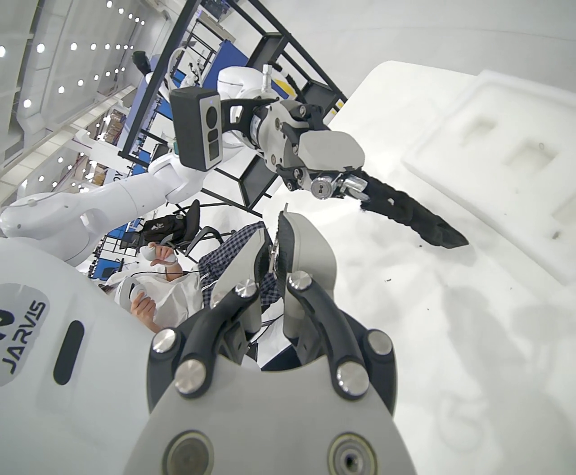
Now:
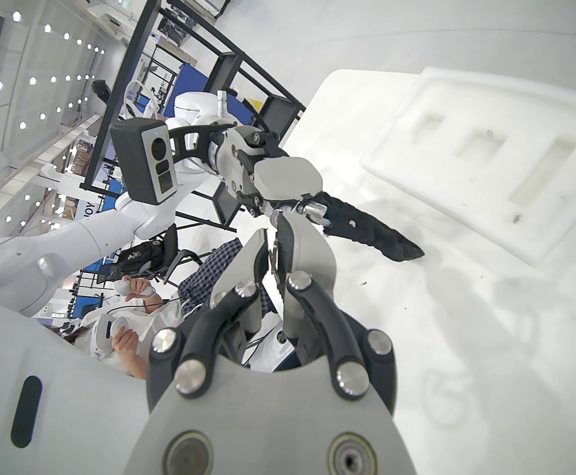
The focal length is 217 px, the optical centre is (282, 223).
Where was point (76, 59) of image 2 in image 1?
[117, 28]
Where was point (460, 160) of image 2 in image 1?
[507, 169]
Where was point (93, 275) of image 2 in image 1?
[116, 241]
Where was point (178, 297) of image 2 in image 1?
[198, 270]
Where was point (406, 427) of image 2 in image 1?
[412, 421]
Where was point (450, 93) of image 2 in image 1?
[505, 99]
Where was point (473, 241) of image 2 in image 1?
[508, 252]
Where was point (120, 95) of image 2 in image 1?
[165, 66]
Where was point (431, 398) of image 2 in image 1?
[441, 397]
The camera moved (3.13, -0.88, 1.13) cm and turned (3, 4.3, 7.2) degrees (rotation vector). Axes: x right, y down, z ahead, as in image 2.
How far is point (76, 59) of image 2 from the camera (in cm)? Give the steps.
Same point in image 1: (117, 28)
Lens distortion: too large to triangulate
Depth ≈ 441.9 cm
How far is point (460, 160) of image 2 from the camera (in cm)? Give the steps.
Same point in image 1: (507, 169)
Lens distortion: too large to triangulate
Depth ≈ 30.6 cm
